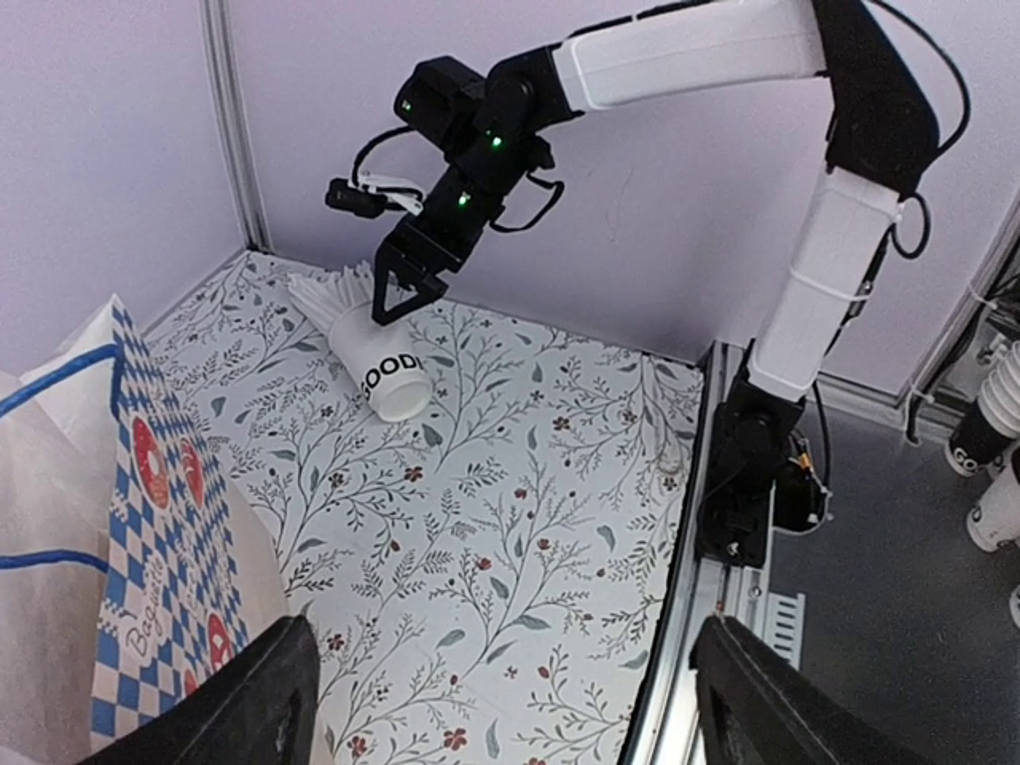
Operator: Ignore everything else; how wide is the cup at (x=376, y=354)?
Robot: Something like 6.8 cm.
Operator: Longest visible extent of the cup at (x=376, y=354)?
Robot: My estimate is 13.1 cm.
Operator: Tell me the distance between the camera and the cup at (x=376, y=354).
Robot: The depth is 52.8 cm.
